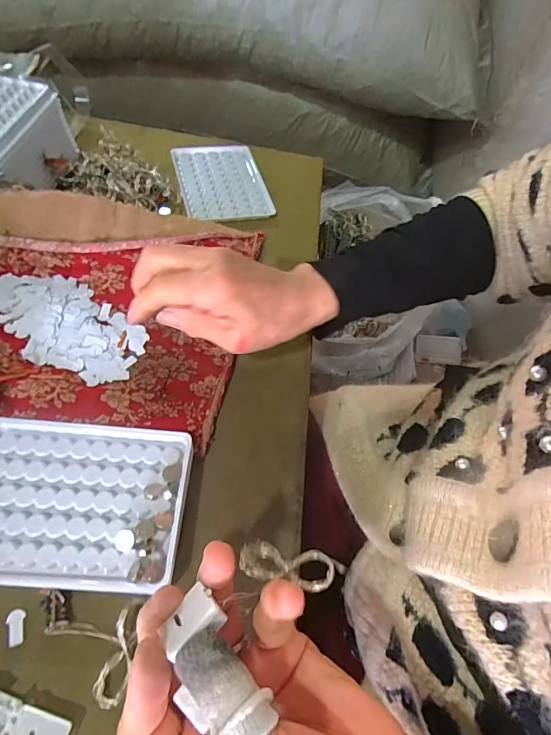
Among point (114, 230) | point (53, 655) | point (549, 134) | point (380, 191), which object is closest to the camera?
point (53, 655)

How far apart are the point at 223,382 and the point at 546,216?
0.834ft

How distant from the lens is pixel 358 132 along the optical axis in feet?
4.007

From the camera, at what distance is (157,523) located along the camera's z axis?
0.827ft

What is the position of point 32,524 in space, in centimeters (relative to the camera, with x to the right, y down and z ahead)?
(-14.4, 9.3, 24.7)

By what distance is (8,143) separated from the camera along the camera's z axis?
1.170 feet

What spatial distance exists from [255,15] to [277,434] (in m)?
0.981

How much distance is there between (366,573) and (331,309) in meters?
0.194

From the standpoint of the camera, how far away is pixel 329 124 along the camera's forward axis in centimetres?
119.0

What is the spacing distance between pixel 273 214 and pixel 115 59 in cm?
88.9

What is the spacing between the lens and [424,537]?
222 mm

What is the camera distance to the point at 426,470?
0.812 ft

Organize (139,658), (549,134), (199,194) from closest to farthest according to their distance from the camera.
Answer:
(139,658) < (199,194) < (549,134)

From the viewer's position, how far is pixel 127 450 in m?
0.277

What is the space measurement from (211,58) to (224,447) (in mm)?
1071

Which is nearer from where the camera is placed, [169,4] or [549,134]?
[169,4]

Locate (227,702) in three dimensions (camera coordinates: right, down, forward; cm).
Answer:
(-1.8, 12.8, 16.0)

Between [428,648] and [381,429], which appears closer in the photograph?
[428,648]

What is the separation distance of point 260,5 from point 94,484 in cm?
103.3

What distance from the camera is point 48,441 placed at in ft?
0.897

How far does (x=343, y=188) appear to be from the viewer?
0.800 m

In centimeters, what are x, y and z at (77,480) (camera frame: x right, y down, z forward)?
(-12.5, 7.1, 26.4)

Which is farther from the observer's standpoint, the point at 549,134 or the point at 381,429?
the point at 549,134
